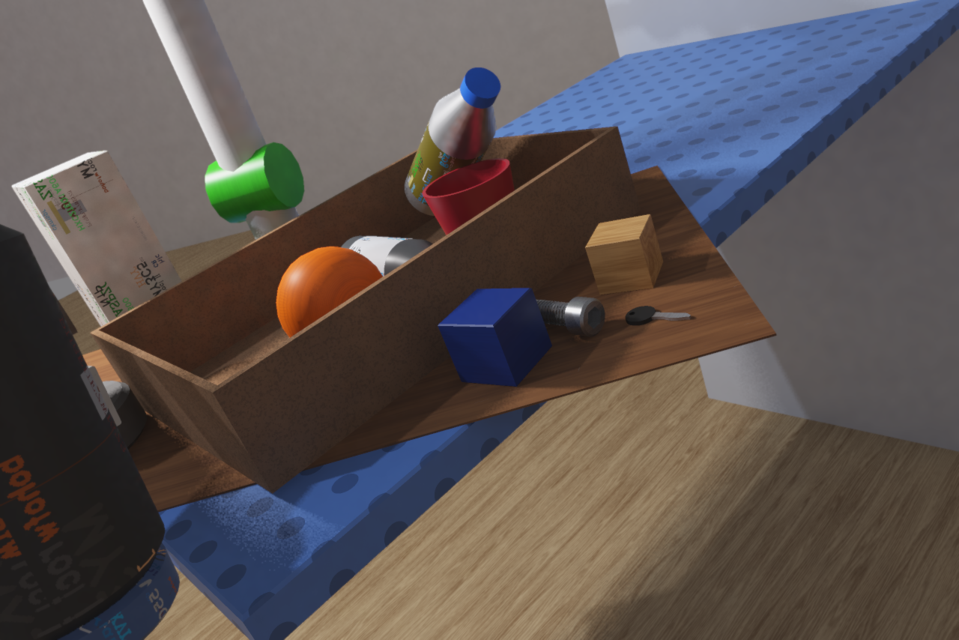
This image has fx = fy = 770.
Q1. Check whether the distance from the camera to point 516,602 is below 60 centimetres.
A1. no

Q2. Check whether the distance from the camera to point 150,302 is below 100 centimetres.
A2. yes

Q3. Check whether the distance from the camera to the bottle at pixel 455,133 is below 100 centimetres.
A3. yes

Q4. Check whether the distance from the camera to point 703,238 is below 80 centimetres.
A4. yes

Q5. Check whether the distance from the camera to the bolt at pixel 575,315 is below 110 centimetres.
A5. yes

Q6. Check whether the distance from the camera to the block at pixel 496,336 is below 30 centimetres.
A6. no

